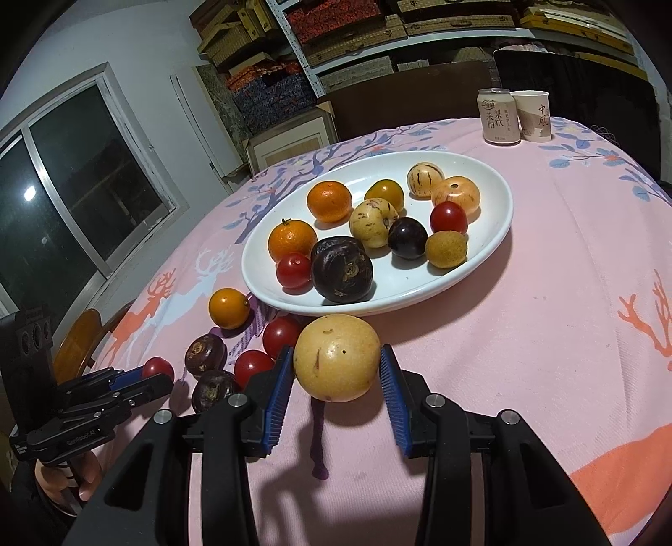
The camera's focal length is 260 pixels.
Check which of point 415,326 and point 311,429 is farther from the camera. Point 415,326
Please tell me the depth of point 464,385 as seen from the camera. 4.7 inches
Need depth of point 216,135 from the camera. 51.5 inches
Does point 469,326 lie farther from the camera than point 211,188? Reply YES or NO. NO
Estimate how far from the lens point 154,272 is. 44.0 inches
